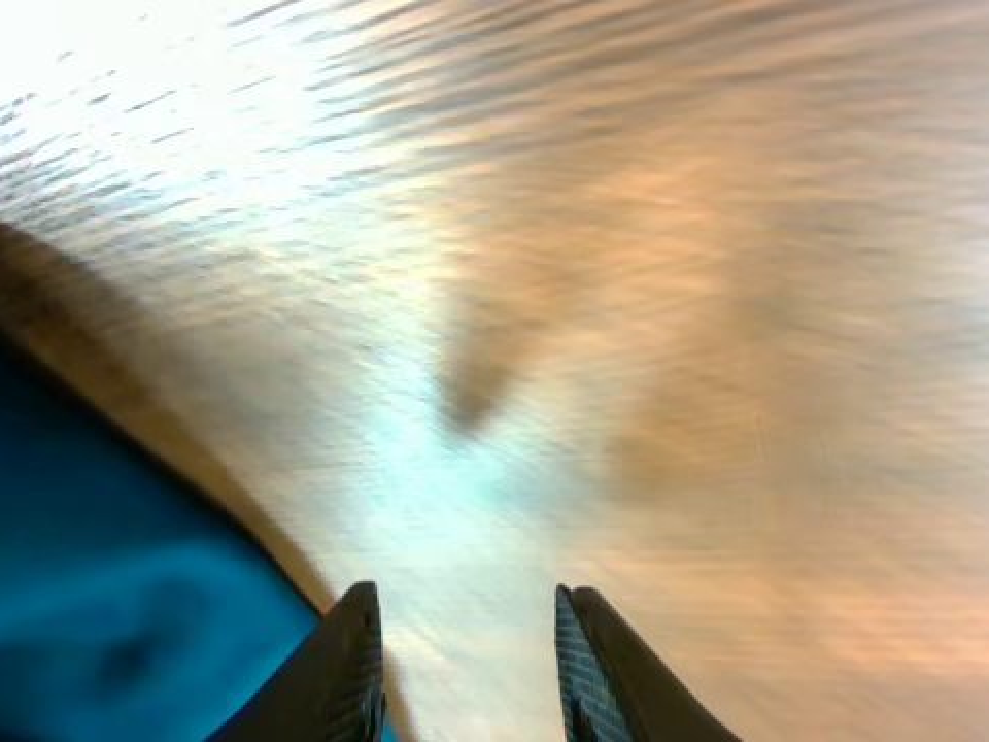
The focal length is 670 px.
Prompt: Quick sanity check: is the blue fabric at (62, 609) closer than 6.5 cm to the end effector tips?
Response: No.

